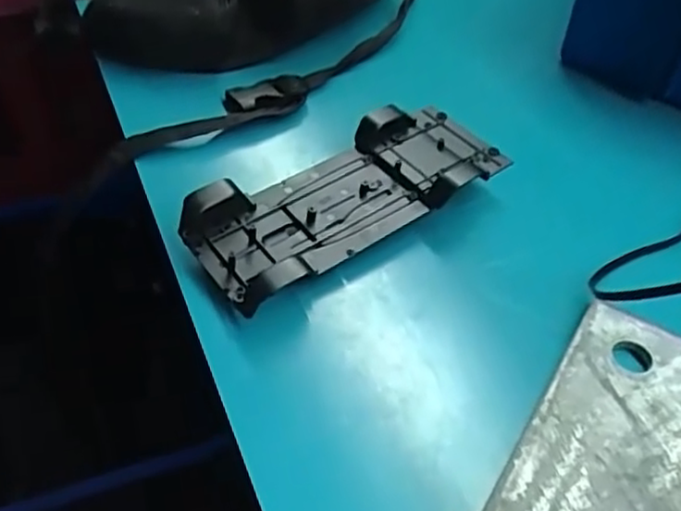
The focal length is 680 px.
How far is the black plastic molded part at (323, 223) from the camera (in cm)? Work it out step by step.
Endpoints: (203, 268), (456, 122)
Physical size: about 17.3 cm
Size in pixels = sqrt((456 - 203)^2 + (268 - 122)^2) = 292 px
Depth = focal length * physical size / size in pixels = 680 * 17.3 / 292 = 40.3 cm
